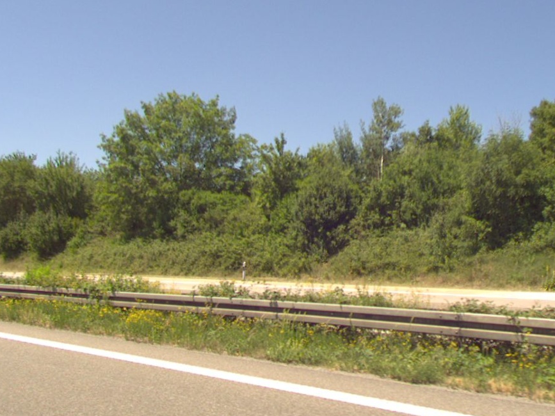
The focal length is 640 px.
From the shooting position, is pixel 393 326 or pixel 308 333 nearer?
pixel 393 326

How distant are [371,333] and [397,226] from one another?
28.3 metres

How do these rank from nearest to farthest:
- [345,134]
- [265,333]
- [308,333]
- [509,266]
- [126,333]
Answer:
[308,333], [265,333], [126,333], [509,266], [345,134]

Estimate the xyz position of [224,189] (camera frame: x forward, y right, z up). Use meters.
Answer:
(56.00, -4.62, 1.52)

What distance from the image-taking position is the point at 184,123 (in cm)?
5938

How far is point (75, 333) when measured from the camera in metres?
12.2

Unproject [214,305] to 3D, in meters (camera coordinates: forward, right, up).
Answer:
(11.17, -1.10, -1.67)

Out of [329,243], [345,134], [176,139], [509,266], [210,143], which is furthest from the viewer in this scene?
[210,143]

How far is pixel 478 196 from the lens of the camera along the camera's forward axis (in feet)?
105

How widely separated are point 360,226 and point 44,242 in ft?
113

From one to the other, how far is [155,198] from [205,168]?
5.14 m

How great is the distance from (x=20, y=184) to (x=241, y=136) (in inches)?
943

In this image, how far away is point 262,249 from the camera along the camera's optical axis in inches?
1638

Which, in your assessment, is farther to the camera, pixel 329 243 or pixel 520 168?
pixel 329 243

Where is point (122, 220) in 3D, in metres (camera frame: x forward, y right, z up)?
(53.71, -12.88, -1.02)

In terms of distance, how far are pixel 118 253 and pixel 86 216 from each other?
1254 cm

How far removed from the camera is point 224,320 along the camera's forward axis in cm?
1096

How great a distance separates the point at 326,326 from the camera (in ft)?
31.5

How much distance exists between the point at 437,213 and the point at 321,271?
754cm

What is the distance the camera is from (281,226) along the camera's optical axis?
41.9m

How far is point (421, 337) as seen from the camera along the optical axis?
343 inches

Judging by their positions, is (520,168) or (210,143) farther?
(210,143)

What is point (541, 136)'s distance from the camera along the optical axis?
36592 millimetres
